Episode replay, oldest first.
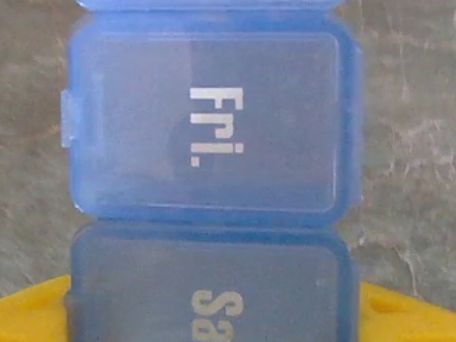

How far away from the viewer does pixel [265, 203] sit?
About 74 millimeters.
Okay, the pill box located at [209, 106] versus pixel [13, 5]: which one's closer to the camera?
The pill box located at [209, 106].
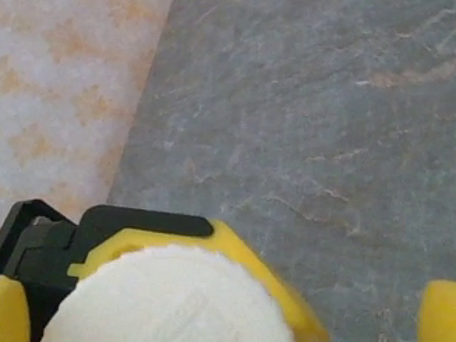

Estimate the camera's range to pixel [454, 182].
About 309 millimeters.
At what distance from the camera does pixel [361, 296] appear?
About 347 millimeters.
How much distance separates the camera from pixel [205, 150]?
About 530 millimeters.
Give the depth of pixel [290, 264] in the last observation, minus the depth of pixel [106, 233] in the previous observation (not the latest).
327 millimeters.
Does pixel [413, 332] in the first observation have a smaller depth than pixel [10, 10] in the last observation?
Yep.
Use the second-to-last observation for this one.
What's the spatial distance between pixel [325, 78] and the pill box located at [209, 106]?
About 16 millimeters.
